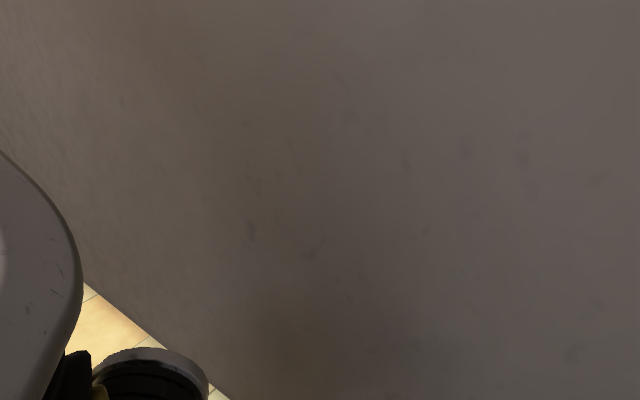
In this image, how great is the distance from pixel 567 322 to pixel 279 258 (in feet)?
1.573

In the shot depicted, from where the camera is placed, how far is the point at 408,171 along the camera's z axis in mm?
577

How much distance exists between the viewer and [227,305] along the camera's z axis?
40.81 inches

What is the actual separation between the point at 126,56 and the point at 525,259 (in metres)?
0.798

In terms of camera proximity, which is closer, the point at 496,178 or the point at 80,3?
the point at 496,178

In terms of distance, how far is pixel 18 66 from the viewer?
4.055ft

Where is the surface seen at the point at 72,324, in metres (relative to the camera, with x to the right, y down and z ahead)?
(-0.164, 0.083, 0.297)

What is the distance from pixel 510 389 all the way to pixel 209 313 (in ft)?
2.403

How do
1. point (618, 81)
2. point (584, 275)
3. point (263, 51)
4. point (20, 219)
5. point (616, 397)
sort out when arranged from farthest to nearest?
point (263, 51) → point (616, 397) → point (584, 275) → point (618, 81) → point (20, 219)

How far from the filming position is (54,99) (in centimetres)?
117.5

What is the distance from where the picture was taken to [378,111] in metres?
0.568

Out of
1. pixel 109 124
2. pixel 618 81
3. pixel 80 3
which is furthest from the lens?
pixel 109 124

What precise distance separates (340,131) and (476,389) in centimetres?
42.6

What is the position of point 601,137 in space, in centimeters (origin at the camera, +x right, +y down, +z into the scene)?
(26.8, -5.9, 42.5)

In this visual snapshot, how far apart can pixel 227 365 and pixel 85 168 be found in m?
0.662

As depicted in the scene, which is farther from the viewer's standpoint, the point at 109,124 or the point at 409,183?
the point at 109,124

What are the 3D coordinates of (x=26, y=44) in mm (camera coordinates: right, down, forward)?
(-752, -399, 1146)

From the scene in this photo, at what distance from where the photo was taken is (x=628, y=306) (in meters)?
0.473

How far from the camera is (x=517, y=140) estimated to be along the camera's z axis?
1.559ft

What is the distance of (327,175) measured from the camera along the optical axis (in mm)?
670

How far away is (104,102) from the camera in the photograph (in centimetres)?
101.1

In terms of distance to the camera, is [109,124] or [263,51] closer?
[263,51]

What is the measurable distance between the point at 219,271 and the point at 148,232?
0.273m
